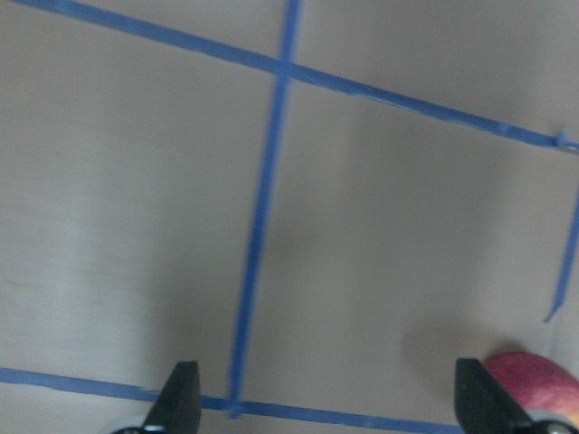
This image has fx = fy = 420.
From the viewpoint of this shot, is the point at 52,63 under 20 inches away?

yes

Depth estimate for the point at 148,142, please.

11.5 inches

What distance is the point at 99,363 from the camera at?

12.0 inches

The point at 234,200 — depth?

12.0 inches

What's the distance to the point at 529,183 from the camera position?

13.2 inches

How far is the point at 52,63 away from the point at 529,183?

14.2 inches

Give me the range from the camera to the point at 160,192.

11.7 inches

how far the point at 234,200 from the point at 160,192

2.1 inches

